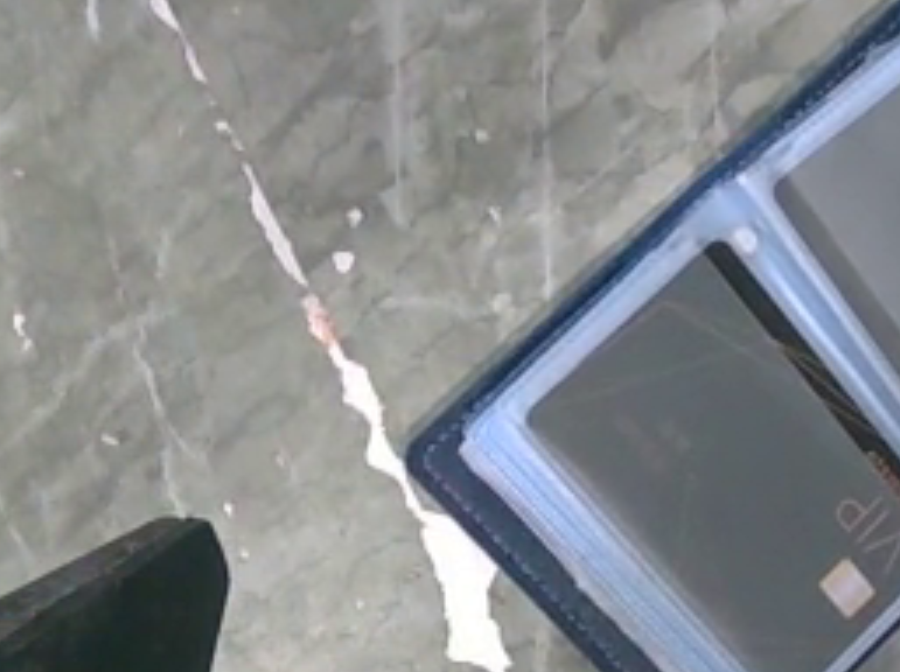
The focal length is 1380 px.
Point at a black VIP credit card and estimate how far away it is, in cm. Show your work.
Position in the image: (702, 425)
Edge pixels: (653, 561), (842, 389)
Apparent size = sqrt((842 - 653)^2 + (561 - 389)^2) = 256 px
Physical size ≈ 5.2 cm
Depth = focal length * physical size / apparent size = 1380 * 5.2 / 256 = 28.0 cm
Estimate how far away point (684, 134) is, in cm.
27.7
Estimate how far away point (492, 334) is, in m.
0.272
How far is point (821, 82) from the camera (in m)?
0.282
